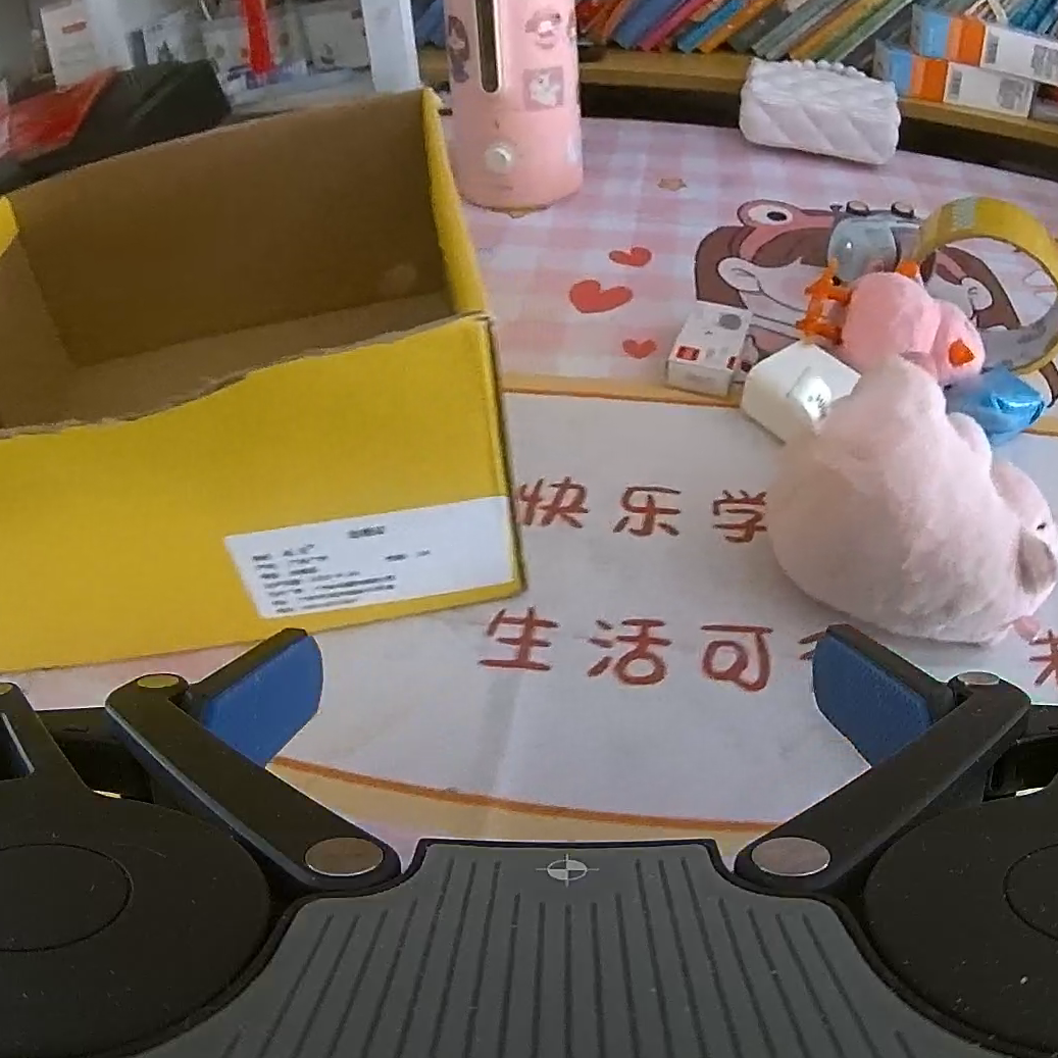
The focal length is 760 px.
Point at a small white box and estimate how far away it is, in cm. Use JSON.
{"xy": [706, 356], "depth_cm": 33.7}
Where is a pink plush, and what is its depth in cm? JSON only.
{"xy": [893, 512], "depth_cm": 20.7}
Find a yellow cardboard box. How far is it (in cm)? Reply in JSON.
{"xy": [156, 466], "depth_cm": 19.3}
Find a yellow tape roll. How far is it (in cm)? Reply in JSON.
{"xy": [972, 217], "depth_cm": 31.0}
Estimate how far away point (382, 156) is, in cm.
35.7
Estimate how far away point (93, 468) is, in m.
0.188
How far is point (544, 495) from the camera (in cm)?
30.1
